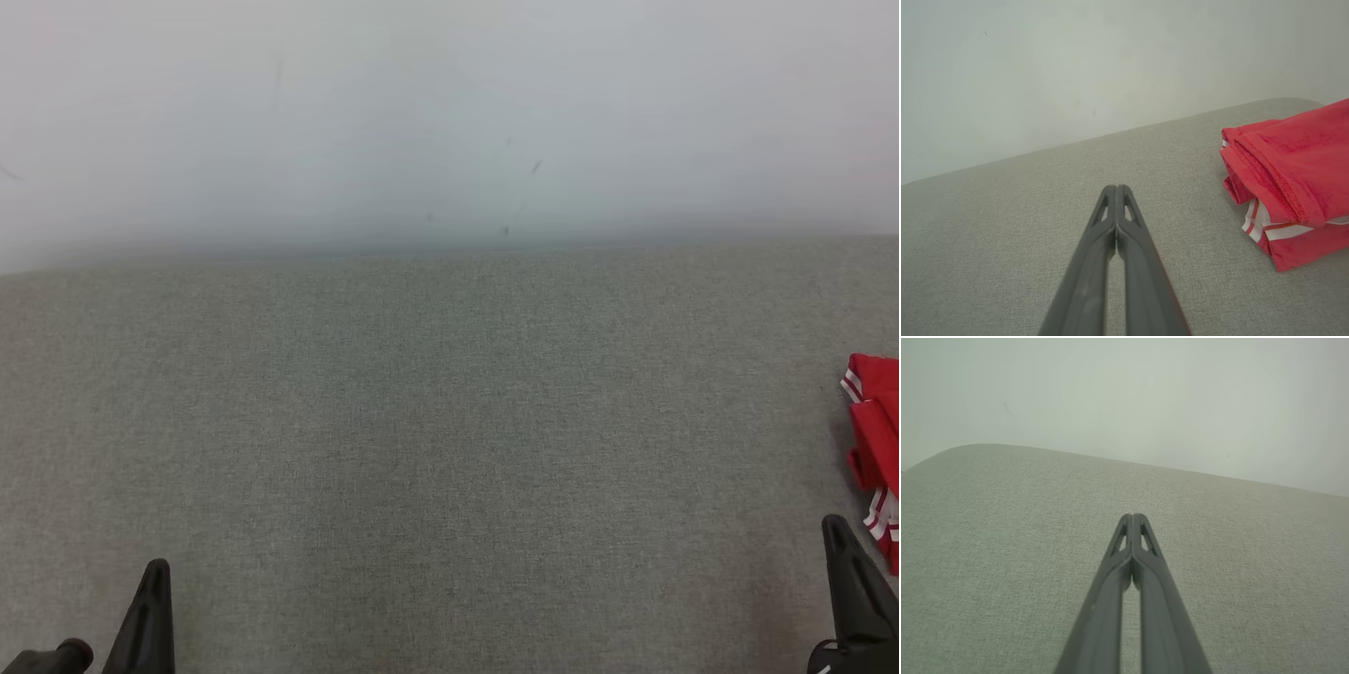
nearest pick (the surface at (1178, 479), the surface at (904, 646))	The surface at (904, 646).
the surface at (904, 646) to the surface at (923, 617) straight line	2 cm.
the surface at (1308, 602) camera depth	22 cm.
